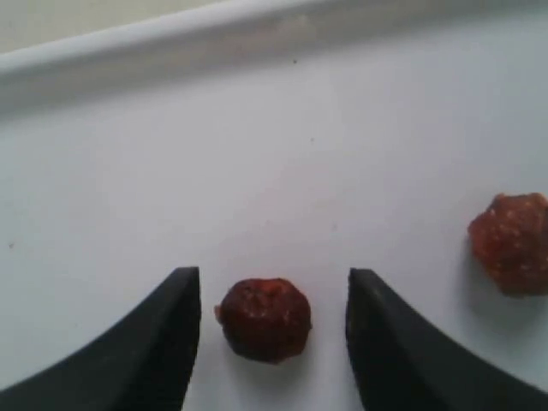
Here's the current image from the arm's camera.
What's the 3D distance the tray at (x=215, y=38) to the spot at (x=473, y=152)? 9 cm
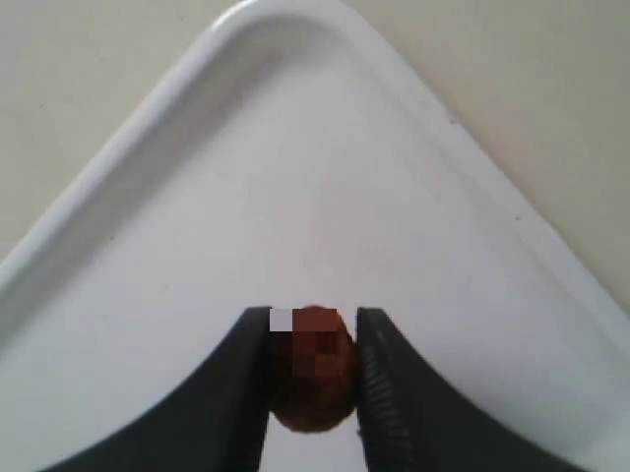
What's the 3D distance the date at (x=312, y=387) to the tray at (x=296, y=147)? 7 cm
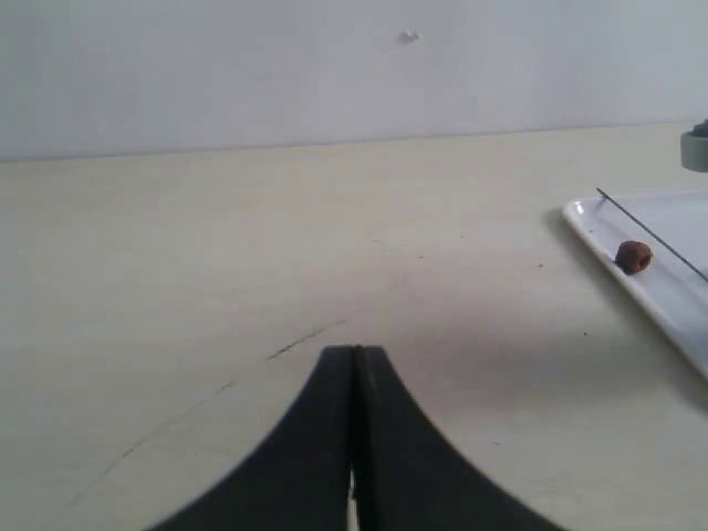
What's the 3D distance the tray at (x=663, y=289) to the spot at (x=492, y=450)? 22 cm
